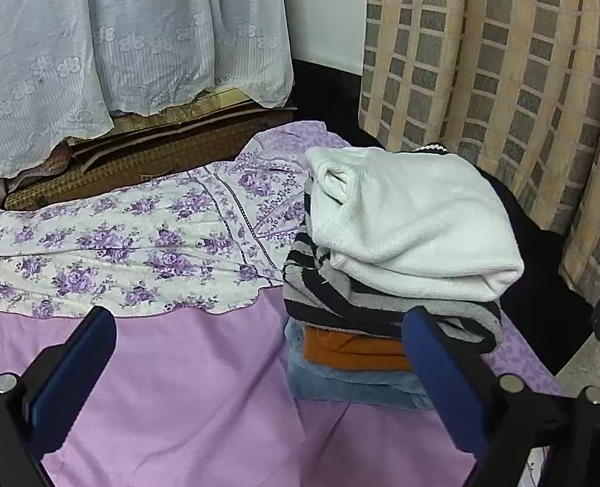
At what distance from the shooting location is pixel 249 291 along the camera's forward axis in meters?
0.449

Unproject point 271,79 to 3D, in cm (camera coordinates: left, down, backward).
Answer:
(6.1, -37.8, -74.1)

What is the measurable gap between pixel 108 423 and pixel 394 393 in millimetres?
292

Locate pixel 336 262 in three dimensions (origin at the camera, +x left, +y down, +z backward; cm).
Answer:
(-2.6, 1.4, -24.9)

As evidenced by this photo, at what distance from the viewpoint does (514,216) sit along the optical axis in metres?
0.458

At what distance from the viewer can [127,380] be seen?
33.2 centimetres

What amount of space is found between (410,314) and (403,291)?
153 mm

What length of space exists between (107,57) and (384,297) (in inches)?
24.75

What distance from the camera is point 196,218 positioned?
51.8 cm

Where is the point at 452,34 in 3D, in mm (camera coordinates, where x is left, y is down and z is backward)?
(-213, -269, -371)

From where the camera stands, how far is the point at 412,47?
17.03 inches

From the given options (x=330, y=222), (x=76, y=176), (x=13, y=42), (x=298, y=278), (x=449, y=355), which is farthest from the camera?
(x=76, y=176)

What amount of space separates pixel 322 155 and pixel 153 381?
0.295 metres

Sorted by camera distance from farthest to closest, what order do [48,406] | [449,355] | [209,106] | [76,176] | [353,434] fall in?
[209,106], [76,176], [353,434], [449,355], [48,406]

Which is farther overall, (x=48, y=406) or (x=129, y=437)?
(x=129, y=437)

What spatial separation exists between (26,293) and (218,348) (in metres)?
0.328

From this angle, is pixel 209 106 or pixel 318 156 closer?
pixel 318 156

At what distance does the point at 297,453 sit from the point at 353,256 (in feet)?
0.606

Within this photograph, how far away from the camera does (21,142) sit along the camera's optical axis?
1.676 feet

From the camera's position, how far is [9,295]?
0.398m

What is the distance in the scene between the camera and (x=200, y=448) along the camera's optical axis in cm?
27.6

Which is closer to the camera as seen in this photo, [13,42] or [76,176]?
[13,42]

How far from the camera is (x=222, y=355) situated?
367 millimetres
